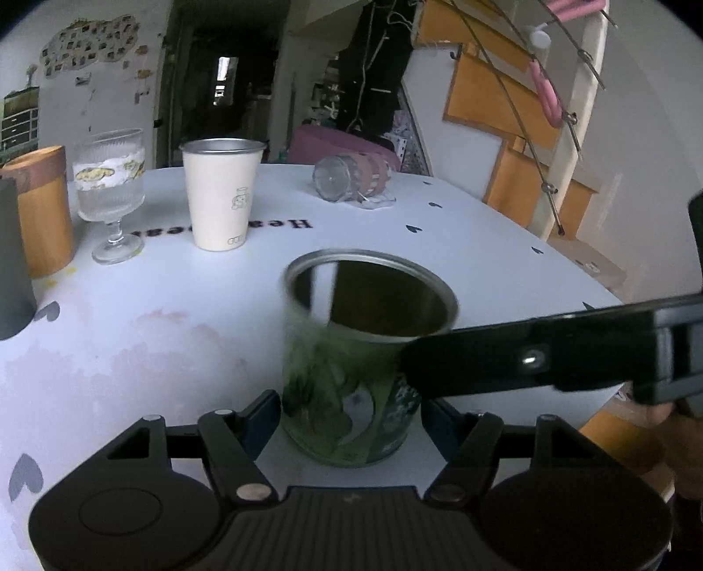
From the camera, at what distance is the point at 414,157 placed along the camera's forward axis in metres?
0.915

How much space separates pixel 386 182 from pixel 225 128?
4.171 meters

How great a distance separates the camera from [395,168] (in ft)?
3.064

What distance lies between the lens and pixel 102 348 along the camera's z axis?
0.171m

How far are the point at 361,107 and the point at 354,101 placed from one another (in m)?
0.067

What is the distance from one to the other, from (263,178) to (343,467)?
511 millimetres

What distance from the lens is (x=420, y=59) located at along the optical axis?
759mm

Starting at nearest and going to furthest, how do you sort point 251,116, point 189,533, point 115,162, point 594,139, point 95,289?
point 189,533 < point 115,162 < point 95,289 < point 594,139 < point 251,116

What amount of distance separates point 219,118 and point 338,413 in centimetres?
456.2

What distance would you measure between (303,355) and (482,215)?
0.597 m

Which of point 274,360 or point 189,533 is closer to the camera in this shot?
point 189,533

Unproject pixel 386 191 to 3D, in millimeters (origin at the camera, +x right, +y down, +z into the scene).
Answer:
(59, -209, 506)

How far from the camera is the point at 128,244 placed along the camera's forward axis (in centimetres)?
26.6

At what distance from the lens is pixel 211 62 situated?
288.8cm

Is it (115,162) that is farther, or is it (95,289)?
(95,289)

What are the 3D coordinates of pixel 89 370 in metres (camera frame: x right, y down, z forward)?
(-0.163, 0.032, 0.156)

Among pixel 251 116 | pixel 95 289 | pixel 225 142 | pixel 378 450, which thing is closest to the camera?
pixel 378 450

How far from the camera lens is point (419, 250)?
1.234 feet

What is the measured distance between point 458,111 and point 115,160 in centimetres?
84.9

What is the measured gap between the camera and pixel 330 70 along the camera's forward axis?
1518 millimetres

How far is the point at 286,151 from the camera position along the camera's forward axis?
7.652 ft

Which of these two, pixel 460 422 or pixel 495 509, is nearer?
pixel 495 509

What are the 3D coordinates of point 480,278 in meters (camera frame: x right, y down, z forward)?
(0.149, -0.047, 0.353)
